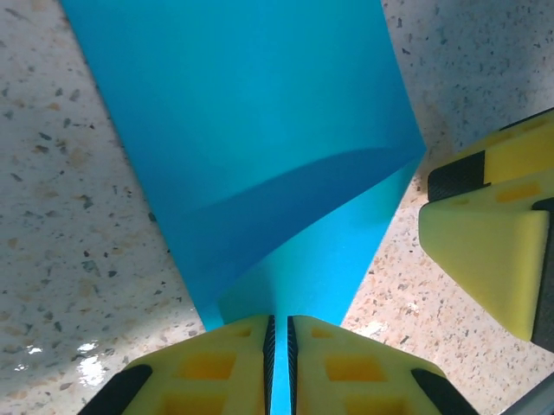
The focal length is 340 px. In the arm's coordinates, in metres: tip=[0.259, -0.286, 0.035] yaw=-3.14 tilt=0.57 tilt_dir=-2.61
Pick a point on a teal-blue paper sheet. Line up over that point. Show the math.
Teal-blue paper sheet: at (262, 116)
Spot straight below the gripper: (249, 297)
Gap right in the image ≈ 0.006 m
Gap up in the image ≈ 0.059 m
Image right, in the arm's axes = (cos(yaw), sin(yaw)) = (cos(-3.14), sin(-3.14)) = (-1.000, -0.002)
Image up, in the arm's axes = (-sin(yaw), cos(yaw)) = (0.002, -1.000)
Move = gap right × image right + gap up × image up = 0.006 × (-1.000, -0.002) + 0.059 × (0.002, -1.000) = (-0.006, -0.059) m
Target = tip + move = (0.259, -0.286) + (-0.006, -0.059) = (0.253, -0.345) m
Distance to move = √((-0.006)² + (-0.059)²) = 0.059 m
Lined up before the move (within 0.02 m)? 0.059 ≥ 0.02, so no
